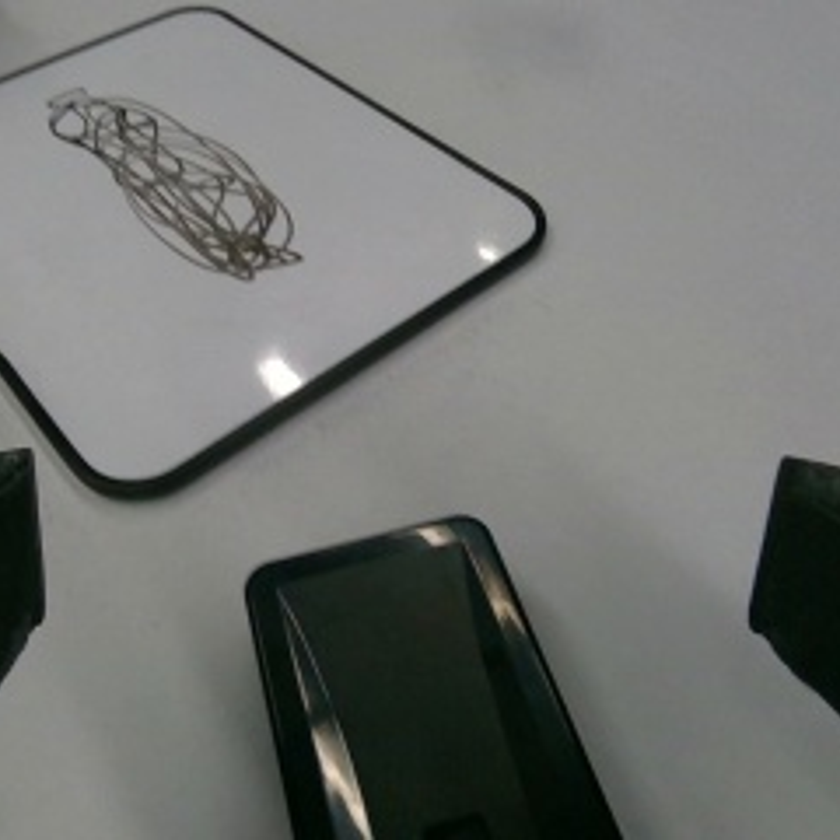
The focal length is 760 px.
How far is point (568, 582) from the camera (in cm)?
16.9
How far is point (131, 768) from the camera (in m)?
0.150
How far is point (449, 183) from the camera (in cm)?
24.9
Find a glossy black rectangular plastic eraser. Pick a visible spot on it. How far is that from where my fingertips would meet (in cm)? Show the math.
Where the fingertips would meet: pixel (377, 463), depth ≈ 11.2 cm
Glossy black rectangular plastic eraser: pixel (428, 743), depth ≈ 12.5 cm
Forward = object depth - fingertip depth = 12.5 - 11.2 = 1.3 cm
Right of the fingertips ≈ 1.0 cm
Down from the fingertips ≈ 4.7 cm
Distance = √(forward² + right² + down²) = √(1.3² + 1.0² + 4.7²) = 5.0 cm
